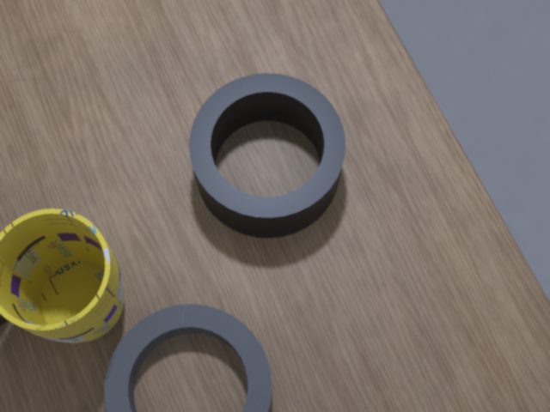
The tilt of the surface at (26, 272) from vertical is 6°.
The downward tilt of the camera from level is 72°.
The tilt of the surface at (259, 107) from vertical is 0°.
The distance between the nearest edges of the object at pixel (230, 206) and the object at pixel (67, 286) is 7.2cm.
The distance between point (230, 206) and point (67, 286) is 12.7cm.
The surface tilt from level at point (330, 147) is 0°.
